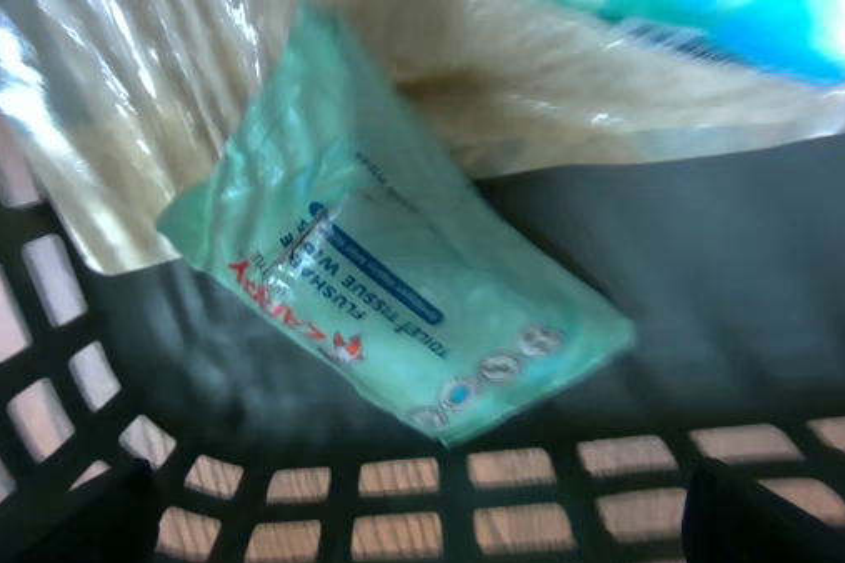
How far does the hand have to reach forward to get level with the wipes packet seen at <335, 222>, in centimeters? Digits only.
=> 5.7
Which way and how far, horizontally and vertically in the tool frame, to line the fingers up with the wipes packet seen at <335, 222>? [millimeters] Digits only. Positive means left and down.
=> [+15, -31]
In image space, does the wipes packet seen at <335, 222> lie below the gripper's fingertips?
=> no
